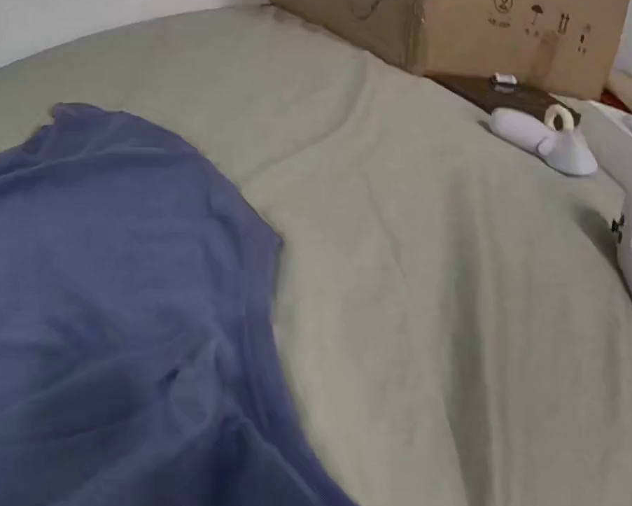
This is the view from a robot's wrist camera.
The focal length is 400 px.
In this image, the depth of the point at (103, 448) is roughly 14.8 centimeters.
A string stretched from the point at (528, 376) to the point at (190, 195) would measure 25.7 centimeters.
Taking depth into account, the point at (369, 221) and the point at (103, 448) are 22.1 centimeters apart.
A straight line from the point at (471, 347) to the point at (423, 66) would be 47.0 centimeters long.
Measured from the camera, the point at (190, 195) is 29.0 centimeters away.
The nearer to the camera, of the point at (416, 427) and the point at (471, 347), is the point at (416, 427).
